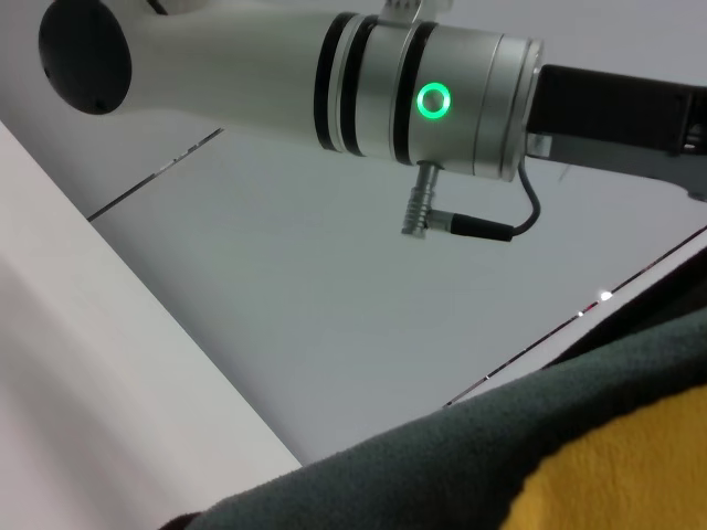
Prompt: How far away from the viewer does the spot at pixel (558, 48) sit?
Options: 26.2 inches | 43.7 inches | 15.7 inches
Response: 26.2 inches

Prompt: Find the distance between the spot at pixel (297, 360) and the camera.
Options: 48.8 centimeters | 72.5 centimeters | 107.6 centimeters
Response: 72.5 centimeters

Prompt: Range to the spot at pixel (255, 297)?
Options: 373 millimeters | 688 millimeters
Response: 688 millimeters

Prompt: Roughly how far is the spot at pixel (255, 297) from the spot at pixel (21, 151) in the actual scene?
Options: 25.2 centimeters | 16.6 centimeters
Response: 25.2 centimeters

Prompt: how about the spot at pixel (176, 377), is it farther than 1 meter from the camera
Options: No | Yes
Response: No

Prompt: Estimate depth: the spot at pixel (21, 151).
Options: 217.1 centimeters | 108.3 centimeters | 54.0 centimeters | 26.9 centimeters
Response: 54.0 centimeters

